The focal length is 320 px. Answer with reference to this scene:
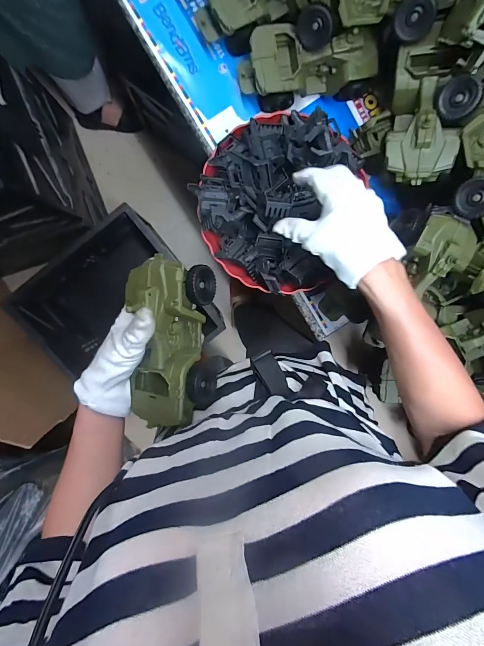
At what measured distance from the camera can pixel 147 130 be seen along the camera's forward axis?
3.665 ft

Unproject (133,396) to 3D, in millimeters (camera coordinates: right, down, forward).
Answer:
(-124, 83, 370)

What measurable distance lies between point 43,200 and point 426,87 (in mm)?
707

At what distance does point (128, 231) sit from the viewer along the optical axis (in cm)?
109.5

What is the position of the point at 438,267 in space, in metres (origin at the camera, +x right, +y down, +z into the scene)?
(0.240, -0.068, 0.395)

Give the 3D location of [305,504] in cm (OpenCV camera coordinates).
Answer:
(3.8, 11.0, 19.7)

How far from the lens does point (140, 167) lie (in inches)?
46.85

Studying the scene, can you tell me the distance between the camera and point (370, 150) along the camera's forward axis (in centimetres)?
46.2

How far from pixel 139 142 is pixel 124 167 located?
99 millimetres

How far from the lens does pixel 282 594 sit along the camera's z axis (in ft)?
0.531

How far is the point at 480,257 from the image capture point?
0.410 meters

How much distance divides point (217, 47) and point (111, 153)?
2.603 ft

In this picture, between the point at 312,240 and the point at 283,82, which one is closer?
the point at 312,240

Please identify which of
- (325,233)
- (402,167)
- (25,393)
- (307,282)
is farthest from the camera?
(25,393)

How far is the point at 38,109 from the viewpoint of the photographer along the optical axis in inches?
32.36

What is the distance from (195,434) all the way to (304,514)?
0.138m

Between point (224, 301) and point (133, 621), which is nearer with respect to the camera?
point (133, 621)

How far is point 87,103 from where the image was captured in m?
0.960

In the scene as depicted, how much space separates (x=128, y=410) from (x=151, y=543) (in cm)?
19.4

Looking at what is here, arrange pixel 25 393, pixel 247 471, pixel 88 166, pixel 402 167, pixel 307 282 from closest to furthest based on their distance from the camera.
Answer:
pixel 247 471 < pixel 402 167 < pixel 307 282 < pixel 25 393 < pixel 88 166

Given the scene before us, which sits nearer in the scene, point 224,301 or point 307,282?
point 307,282

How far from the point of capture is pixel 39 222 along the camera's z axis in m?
0.749

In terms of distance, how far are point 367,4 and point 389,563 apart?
55.6cm
